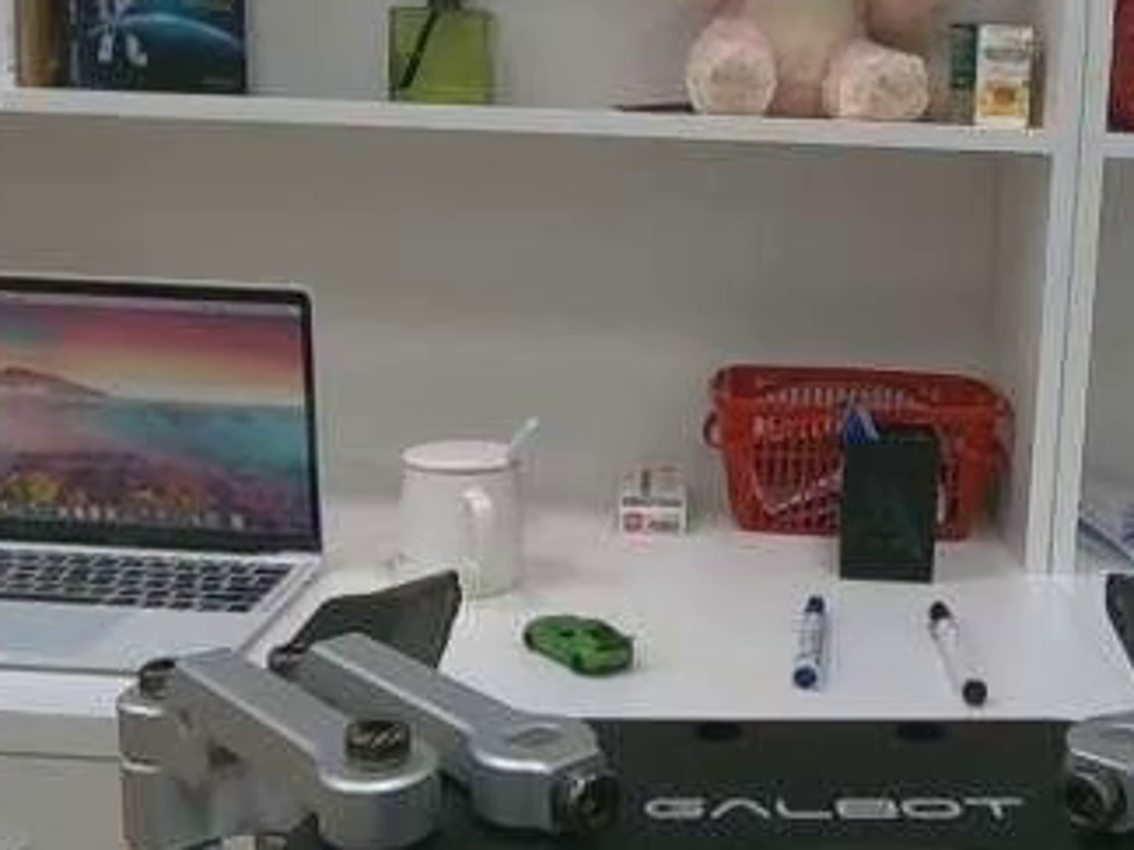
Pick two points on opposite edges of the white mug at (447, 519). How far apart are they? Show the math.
Actual size ~ 8.3 cm
Edges: (400, 519), (519, 519)
Apparent size = 519 - 400 = 119 px
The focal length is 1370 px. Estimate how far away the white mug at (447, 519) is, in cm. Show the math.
Distance = focal length * actual size / apparent size = 1370 * 8.3 / 119 = 95.6 cm
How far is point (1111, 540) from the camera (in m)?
1.109
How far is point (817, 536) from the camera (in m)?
1.138
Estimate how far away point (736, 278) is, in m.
1.291
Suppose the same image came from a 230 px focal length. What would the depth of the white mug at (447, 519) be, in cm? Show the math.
Distance = focal length * actual size / apparent size = 230 * 8.3 / 119 = 16.0 cm
